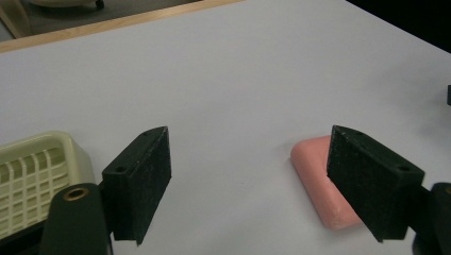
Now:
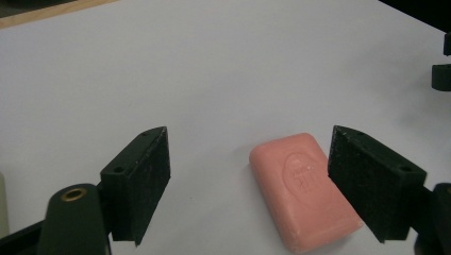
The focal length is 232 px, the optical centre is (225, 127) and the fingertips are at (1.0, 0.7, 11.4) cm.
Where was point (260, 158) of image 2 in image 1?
[302, 152]
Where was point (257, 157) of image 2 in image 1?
[300, 151]
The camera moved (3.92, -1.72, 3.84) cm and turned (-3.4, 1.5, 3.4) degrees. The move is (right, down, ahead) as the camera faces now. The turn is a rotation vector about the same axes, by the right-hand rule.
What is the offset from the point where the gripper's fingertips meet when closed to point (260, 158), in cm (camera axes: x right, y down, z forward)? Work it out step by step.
Same point in image 1: (302, 152)
Lens distortion: small
With the camera's turn undone = (302, 152) rotated by (3.4, -1.5, -3.4) degrees = (296, 134)
Disparity in x = 296 - 260 = 36 px
Pixels from centre = 296 - 225 = 71 px
Depth = (focal length * move right - pixels from centre * move ahead) / disparity = (232 * 3.92 - 71 * 3.84) / 36 = (909.44 - 272.64) / 36 = 636.8 / 36 = 17.7 cm
Right of the camera = (x - centre x) * depth / focal length = (260 - 225) * 17.7 / 232 = 2.7 cm
Down from the camera = (y - centre y) * depth / focal length = (158 - 127) * 17.7 / 232 = 2.4 cm
From the fingertips = (right, down, depth) - fingertips = (2.7, 2.4, 17.7) - (1.0, 0.7, 11.4) = (1.7, 1.7, 6.3) cm
If I closed now, would that point be between the fingertips? no
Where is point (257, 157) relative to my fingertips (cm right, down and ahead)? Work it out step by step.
Same point in image 1: (300, 151)
Lens distortion: small
With the camera's turn undone = (300, 151) rotated by (3.4, -1.5, -3.4) degrees = (294, 133)
Disparity in x = 294 - 257 = 37 px
Pixels from centre = 294 - 225 = 69 px
Depth = (focal length * move right - pixels from centre * move ahead) / disparity = (232 * 3.92 - 69 * 3.84) / 37 = (909.44 - 264.96) / 37 = 644.48 / 37 = 17.4 cm
Right of the camera = (x - centre x) * depth / focal length = (257 - 225) * 17.4 / 232 = 2.4 cm
Down from the camera = (y - centre y) * depth / focal length = (157 - 127) * 17.4 / 232 = 2.2 cm
From the fingertips = (right, down, depth) - fingertips = (2.4, 2.2, 17.4) - (1.0, 0.7, 11.4) = (1.4, 1.5, 6.0) cm
If I closed now, would that point be between the fingertips? no
